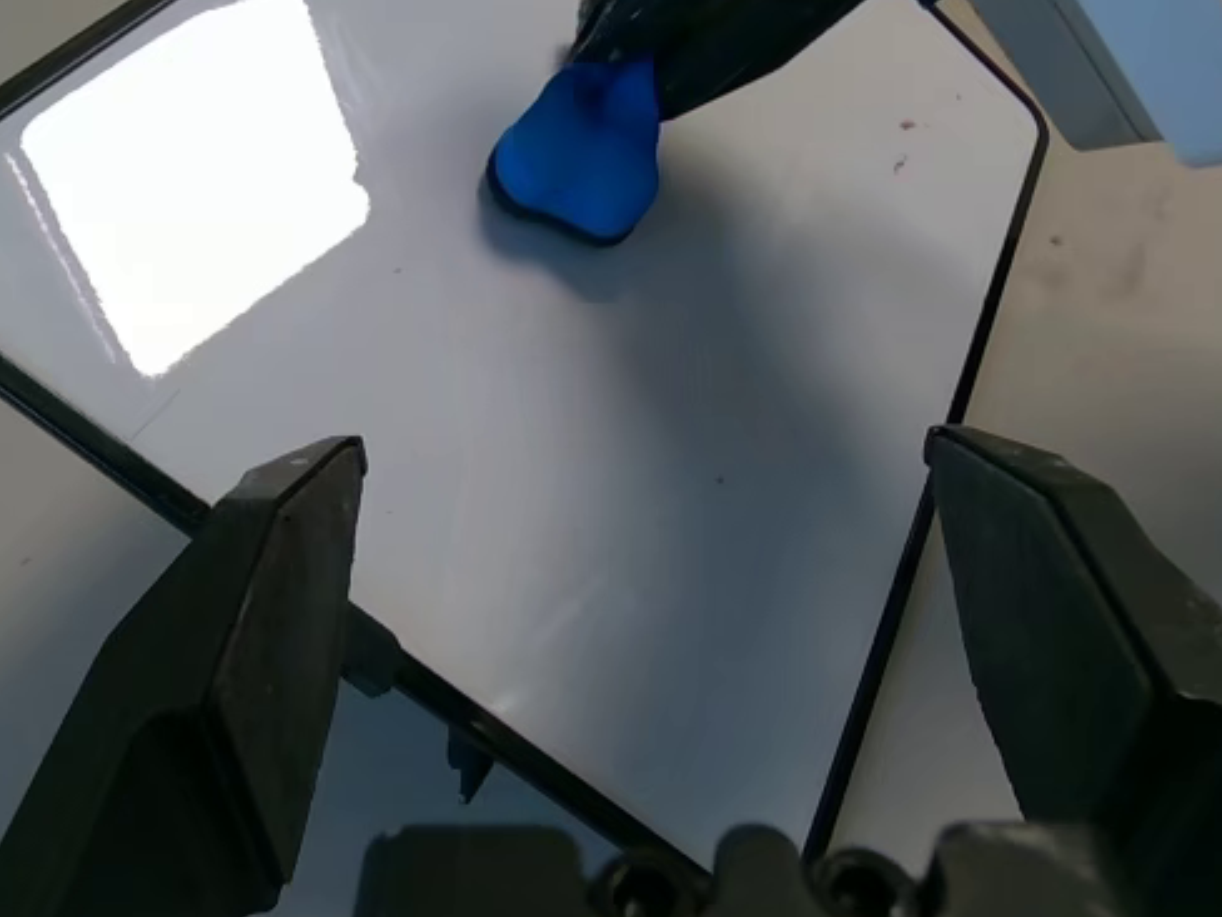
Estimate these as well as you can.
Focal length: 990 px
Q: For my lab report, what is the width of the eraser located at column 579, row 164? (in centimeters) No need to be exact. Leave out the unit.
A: 4
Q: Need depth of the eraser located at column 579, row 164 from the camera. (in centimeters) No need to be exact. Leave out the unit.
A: 22
